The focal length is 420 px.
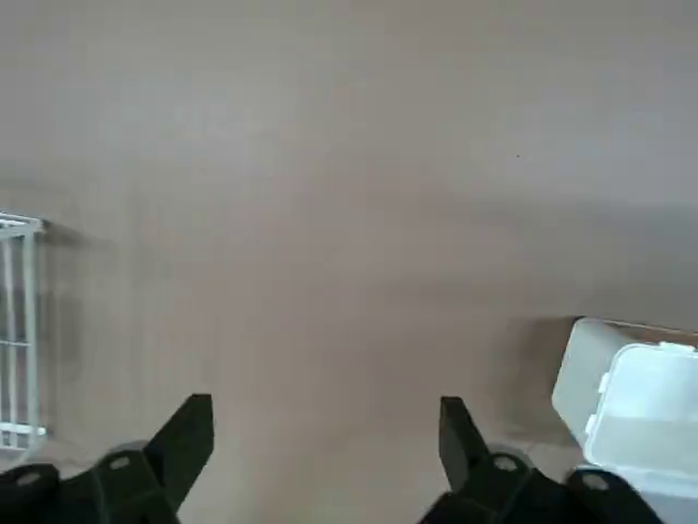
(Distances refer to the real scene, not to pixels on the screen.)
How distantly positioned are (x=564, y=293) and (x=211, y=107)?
48.5cm

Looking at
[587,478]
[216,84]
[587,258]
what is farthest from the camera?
[587,258]

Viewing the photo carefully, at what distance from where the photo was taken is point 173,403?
0.577 metres

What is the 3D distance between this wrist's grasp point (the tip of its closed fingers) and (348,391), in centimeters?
42.9

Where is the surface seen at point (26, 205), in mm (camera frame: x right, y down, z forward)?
(-398, -76, 514)

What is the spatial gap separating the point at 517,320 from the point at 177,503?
0.501 metres

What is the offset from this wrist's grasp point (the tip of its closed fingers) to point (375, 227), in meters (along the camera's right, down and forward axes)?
(0.039, -0.100, 0.361)

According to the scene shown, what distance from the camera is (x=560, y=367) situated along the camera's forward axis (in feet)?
1.828

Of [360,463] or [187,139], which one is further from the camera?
[360,463]

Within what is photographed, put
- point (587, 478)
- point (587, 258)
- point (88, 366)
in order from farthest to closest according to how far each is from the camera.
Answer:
point (88, 366), point (587, 258), point (587, 478)

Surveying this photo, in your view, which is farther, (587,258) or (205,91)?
(587,258)

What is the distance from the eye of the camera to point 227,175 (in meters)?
0.503

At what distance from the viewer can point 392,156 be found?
496 mm

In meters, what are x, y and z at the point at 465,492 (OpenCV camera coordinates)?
(0.023, 0.045, 0.085)

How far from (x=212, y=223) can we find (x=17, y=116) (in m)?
0.252

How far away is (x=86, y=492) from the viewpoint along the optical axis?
0.092m

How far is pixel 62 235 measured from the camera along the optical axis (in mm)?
522

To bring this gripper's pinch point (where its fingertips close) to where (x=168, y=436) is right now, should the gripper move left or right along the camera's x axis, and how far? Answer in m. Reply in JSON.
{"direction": "left", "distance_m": 0.041}

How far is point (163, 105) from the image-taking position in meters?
0.485

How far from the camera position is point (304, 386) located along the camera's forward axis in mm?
569

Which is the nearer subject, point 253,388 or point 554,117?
point 554,117

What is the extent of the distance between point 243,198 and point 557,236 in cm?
38.5

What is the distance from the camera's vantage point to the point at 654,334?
1.636 ft

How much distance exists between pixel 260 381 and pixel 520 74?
0.494m

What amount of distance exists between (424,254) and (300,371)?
0.225 m

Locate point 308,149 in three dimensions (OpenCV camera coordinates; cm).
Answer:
(-5.0, -13.9, 49.5)

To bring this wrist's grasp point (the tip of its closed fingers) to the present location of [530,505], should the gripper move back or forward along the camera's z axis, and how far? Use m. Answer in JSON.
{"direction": "back", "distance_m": 0.067}
